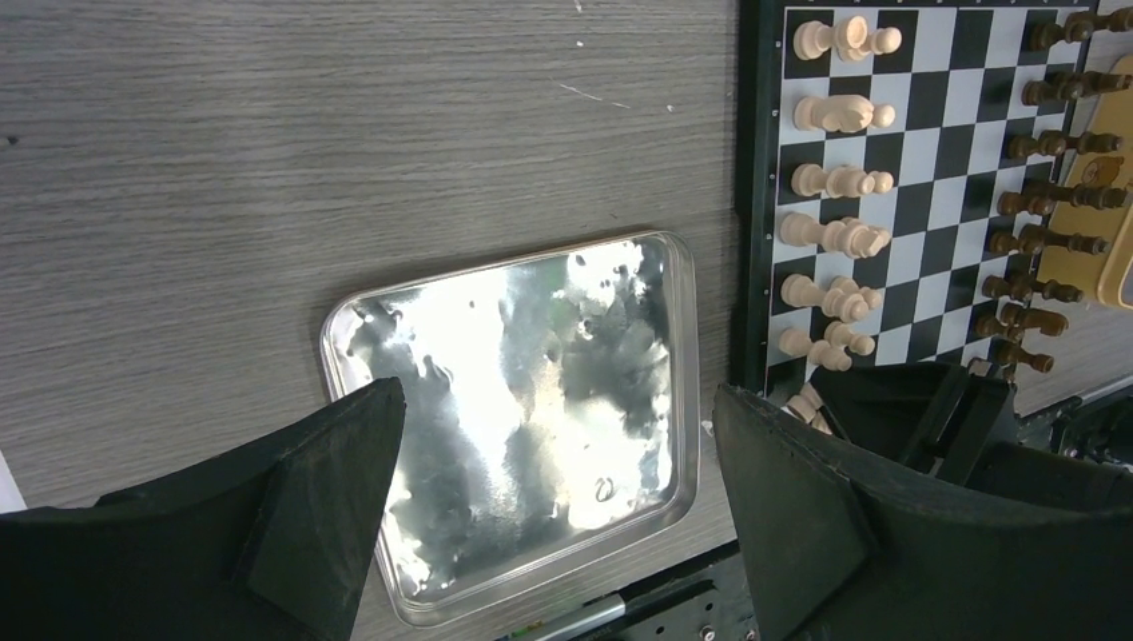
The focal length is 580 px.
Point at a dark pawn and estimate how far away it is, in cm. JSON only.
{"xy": [1017, 203], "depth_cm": 38.3}
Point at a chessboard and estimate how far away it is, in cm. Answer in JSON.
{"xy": [954, 76], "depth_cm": 33.7}
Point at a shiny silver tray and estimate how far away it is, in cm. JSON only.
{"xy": [536, 346], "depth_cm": 28.8}
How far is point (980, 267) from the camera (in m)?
0.40
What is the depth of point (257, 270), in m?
0.23
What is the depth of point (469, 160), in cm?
25.1
